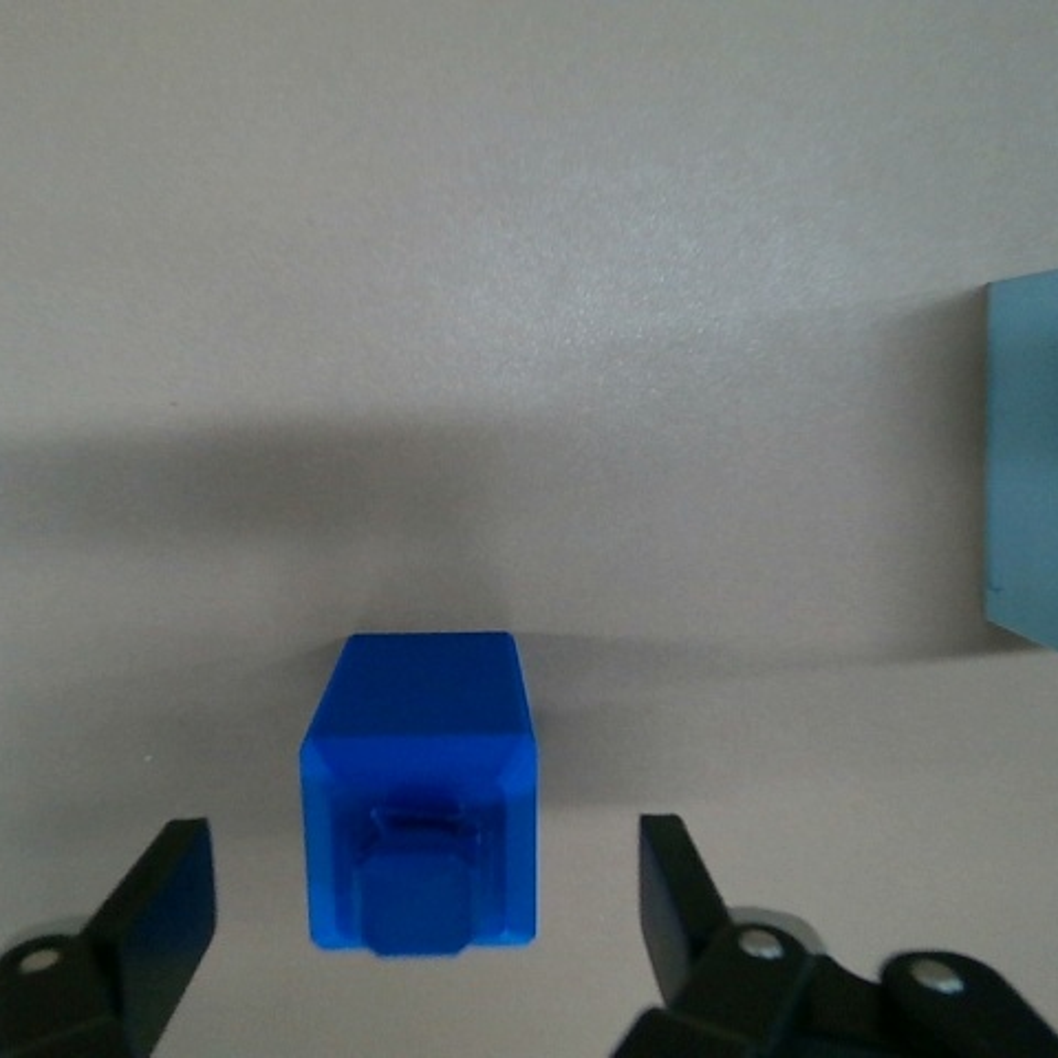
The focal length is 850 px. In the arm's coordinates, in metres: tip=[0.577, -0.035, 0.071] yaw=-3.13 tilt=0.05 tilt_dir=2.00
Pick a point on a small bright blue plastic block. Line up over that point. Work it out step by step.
Small bright blue plastic block: pixel (422, 794)
Where the gripper would land: (432, 822)
Error right in the picture ≈ -0.002 m
Error up in the picture ≈ 0.002 m
Picture right, in the arm's axes = (cos(yaw), sin(yaw)) = (cos(-3.13), sin(-3.13)) = (-1.000, -0.012)
Picture up, in the arm's axes = (-sin(yaw), cos(yaw)) = (0.012, -1.000)
Move = error right × picture right + error up × picture up = -0.002 × (-1.000, -0.012) + 0.002 × (0.012, -1.000) = (0.002, -0.002) m
Goal = tip + move = (0.577, -0.035) + (0.002, -0.002) = (0.579, -0.037) m
Length of the move = √(0.002² + (-0.002)²) = 0.003 m
Lined up already (within 0.02 m)? 0.003 < 0.02, so yes
